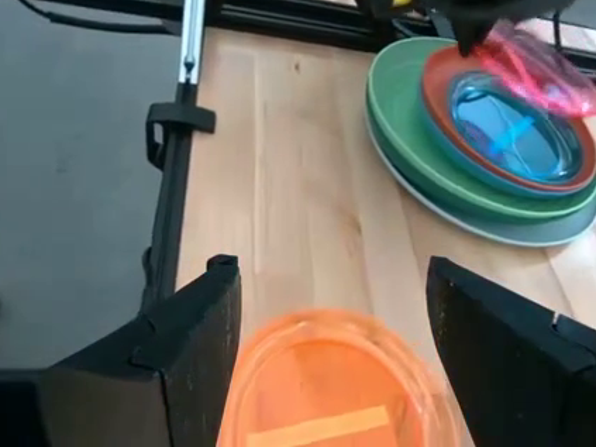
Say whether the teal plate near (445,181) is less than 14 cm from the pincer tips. No
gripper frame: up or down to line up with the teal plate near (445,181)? Down
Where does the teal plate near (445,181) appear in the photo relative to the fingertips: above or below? Above
